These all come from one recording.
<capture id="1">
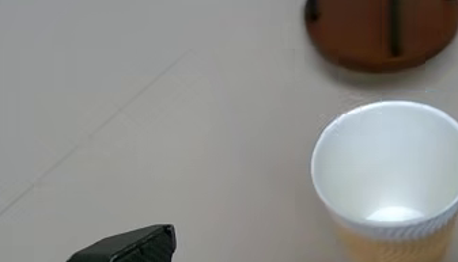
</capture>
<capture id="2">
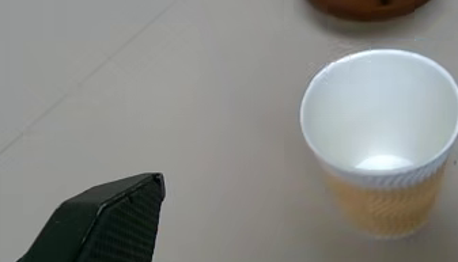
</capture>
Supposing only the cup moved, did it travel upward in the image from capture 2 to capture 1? No.
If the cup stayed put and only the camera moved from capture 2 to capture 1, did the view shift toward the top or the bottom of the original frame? The top.
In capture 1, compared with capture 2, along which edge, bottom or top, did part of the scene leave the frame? Bottom.
